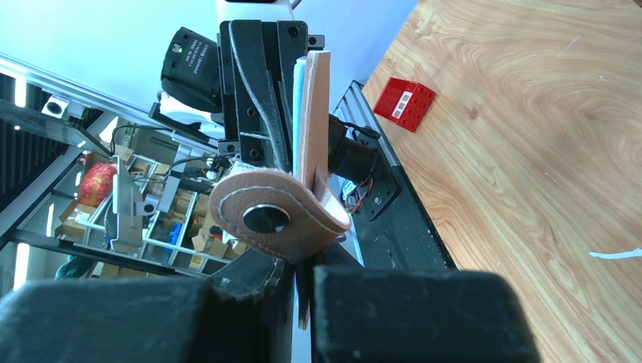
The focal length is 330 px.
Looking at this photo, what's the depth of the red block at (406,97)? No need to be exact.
0.46 m
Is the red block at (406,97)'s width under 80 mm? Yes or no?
yes
